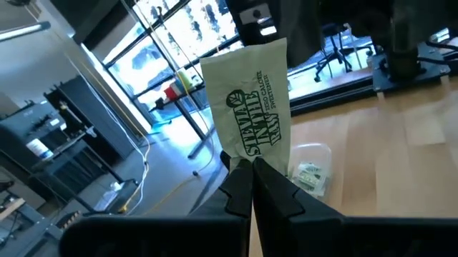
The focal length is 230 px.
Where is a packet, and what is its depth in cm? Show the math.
Position in the image: (250, 107)
Opposite edges: (211, 110), (289, 106)
Apparent size = sqrt((289 - 211)^2 + (110 - 106)^2) = 78 px
Real size ≈ 3.6 cm
Distance from the camera = focal length * real size / apparent size = 230 * 3.6 / 78 = 10.6 cm
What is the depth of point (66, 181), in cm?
277.3
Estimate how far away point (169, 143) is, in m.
3.956
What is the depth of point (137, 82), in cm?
463.8
